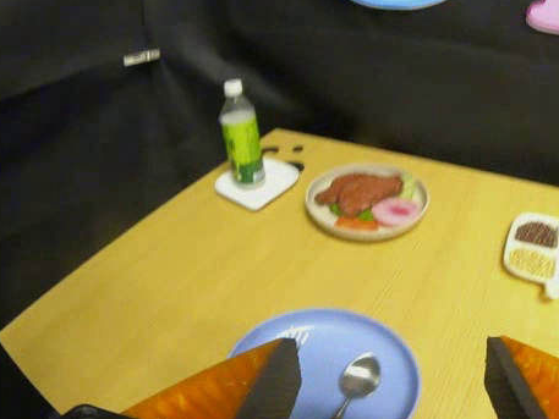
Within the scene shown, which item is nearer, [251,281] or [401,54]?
[251,281]

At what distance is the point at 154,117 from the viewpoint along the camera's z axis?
1.046m

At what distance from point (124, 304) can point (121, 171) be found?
60.1 cm

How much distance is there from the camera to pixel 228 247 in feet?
2.005

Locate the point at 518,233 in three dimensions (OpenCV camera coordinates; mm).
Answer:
(336, 45, 499)

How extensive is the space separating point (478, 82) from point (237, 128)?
431mm

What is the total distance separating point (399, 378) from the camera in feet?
1.166

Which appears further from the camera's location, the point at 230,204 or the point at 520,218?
the point at 230,204

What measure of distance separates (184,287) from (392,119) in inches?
21.08

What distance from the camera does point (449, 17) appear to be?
0.562 meters

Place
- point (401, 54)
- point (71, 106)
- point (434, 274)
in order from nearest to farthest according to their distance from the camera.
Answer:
point (434, 274) < point (401, 54) < point (71, 106)

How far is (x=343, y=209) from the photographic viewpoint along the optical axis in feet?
2.045

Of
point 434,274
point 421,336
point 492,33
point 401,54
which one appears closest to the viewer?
point 421,336

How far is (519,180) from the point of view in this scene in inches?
25.20

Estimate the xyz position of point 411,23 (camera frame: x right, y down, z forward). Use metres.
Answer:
(0.213, -0.379, 0.610)

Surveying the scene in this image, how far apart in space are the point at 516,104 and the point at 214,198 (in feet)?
1.907

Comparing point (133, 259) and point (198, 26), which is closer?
point (133, 259)

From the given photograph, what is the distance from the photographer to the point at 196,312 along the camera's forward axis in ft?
1.638

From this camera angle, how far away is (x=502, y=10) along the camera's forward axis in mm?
499

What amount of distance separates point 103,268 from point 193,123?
0.589 m

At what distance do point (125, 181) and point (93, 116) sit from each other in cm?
22.1

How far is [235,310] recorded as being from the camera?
1.618 ft

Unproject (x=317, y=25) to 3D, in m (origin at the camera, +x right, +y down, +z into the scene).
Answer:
(0.053, -0.418, 0.720)
